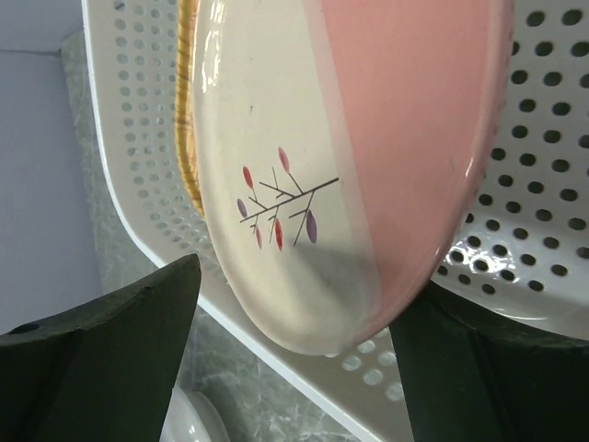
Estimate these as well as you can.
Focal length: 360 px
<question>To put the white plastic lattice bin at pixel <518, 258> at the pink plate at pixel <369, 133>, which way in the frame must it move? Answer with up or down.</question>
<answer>up</answer>
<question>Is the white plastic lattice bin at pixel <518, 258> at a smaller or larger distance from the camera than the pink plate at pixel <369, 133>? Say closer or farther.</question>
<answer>farther</answer>
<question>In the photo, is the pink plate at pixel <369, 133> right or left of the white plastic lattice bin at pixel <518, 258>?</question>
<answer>left</answer>
